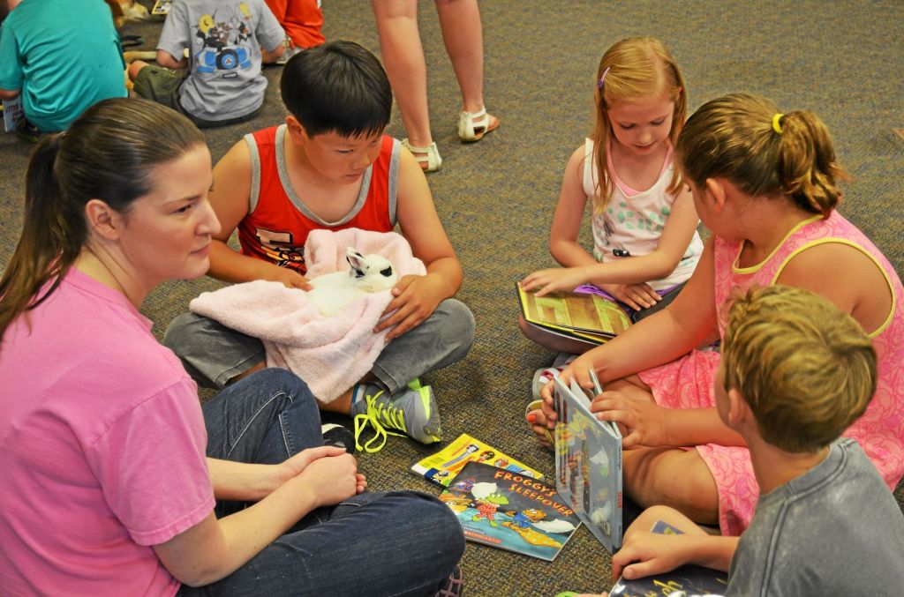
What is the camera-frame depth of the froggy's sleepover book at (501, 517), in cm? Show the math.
Opposite edges: (442, 491), (575, 530)
Physical span across the line of sight: about 23.2 cm
Apparent span = sqrt((575 - 442)^2 + (530 - 491)^2) = 139 px
Focal length: about 930 px
Depth = focal length * physical span / apparent span = 930 * 23.2 / 139 = 155.2 cm
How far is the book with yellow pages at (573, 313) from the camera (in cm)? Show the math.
Opposite edges: (517, 296), (631, 324)
Physical span across the line of sight: about 23.0 cm
Apparent span = sqrt((631 - 517)^2 + (324 - 296)^2) = 117 px
Depth = focal length * physical span / apparent span = 930 * 23.0 / 117 = 182.8 cm
